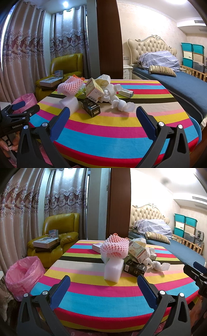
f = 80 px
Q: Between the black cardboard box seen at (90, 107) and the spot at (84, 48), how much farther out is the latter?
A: 147.5 centimetres
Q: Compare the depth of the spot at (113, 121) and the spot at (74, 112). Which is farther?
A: the spot at (74, 112)
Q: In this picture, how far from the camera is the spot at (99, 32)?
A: 75.4 centimetres
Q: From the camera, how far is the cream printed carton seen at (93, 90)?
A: 28.8 centimetres
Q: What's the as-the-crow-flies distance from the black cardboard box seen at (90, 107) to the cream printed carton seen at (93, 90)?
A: 6.2 centimetres
